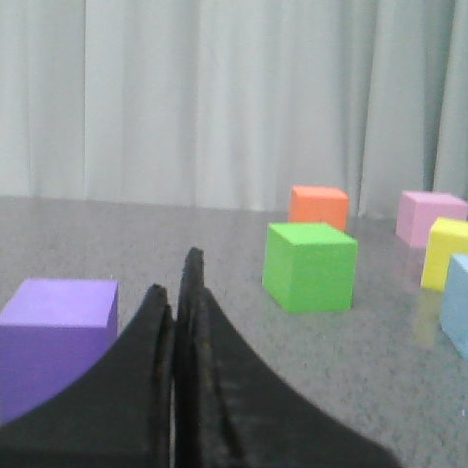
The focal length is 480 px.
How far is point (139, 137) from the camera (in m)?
0.764
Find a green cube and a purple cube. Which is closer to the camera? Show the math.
Green cube: pixel (310, 263), depth ≈ 40.7 cm
Purple cube: pixel (54, 329), depth ≈ 25.3 cm
Depths: 25.3 < 40.7
Answer: purple cube
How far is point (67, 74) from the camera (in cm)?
74.9
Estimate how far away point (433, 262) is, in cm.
47.6
